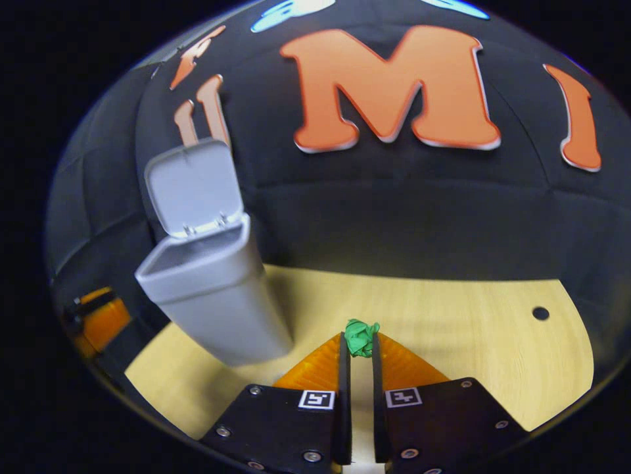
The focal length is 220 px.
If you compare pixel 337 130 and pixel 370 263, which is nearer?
pixel 337 130

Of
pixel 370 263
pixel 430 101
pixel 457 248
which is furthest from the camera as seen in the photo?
pixel 370 263

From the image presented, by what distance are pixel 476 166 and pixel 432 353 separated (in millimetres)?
446

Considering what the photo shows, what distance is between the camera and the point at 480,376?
223mm

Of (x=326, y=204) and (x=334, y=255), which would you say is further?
(x=334, y=255)

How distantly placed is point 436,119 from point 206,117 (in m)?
0.595

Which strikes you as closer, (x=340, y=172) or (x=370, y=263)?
(x=340, y=172)

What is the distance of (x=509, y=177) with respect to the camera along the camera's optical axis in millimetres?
311

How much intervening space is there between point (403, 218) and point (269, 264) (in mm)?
479

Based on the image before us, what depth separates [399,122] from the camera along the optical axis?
348 mm

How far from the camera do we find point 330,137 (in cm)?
42.6

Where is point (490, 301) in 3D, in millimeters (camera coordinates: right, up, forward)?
(434, -174, 390)

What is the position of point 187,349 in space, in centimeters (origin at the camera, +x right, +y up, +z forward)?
(-38.1, -33.7, 45.0)

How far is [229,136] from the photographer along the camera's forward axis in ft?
1.663

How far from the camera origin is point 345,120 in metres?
0.391

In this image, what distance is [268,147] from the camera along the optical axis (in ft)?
1.643

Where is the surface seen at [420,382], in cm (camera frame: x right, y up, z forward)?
(4.7, -7.7, 7.0)

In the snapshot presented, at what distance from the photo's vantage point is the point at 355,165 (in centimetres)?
45.2

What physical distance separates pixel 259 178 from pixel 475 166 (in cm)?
52.6

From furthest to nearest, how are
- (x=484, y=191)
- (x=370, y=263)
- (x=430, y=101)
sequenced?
(x=370, y=263)
(x=484, y=191)
(x=430, y=101)

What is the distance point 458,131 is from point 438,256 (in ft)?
1.189

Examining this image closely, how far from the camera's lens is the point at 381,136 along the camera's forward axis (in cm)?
38.1

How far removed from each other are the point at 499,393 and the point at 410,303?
0.343 meters
